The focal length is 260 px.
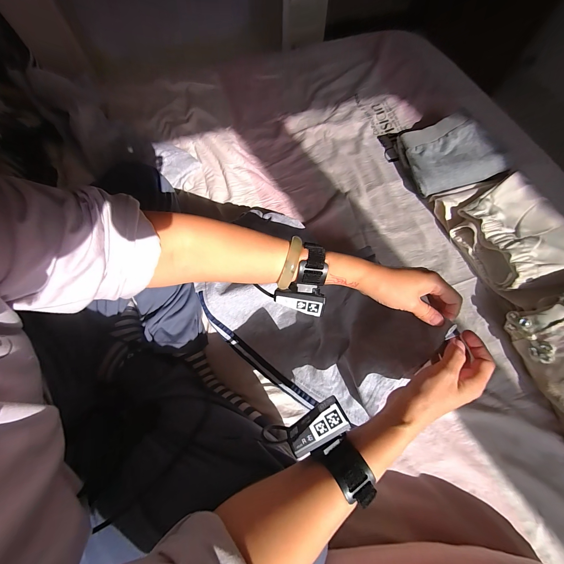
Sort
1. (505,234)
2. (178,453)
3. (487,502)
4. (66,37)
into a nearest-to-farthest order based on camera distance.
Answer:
1. (178,453)
2. (487,502)
3. (505,234)
4. (66,37)

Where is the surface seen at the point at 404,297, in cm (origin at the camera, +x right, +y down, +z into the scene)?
(15.2, 1.9, 32.2)

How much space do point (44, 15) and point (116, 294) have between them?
4.310 feet

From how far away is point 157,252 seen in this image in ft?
0.818

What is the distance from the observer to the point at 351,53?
2.602 ft

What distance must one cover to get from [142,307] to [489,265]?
686 mm

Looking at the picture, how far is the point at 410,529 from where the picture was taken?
1.172 feet

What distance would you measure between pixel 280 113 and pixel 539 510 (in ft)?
3.091

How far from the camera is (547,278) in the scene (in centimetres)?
48.0

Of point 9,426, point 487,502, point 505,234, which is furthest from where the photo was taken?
point 505,234

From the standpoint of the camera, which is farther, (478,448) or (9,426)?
(478,448)

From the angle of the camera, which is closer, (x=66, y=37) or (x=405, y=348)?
(x=405, y=348)

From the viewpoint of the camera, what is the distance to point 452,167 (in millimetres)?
582

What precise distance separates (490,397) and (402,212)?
1.297ft

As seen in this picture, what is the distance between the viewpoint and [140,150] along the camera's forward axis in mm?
671

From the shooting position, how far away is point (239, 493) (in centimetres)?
27.8

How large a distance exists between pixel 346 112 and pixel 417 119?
19.0 cm

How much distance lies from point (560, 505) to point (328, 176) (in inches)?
27.78

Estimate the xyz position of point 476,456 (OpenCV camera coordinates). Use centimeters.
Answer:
(30.6, 27.5, 41.0)

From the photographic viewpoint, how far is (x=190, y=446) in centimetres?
33.0

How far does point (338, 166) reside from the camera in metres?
0.645

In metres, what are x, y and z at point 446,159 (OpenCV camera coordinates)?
(0.380, -0.283, 0.601)

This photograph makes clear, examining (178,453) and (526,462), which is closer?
(178,453)
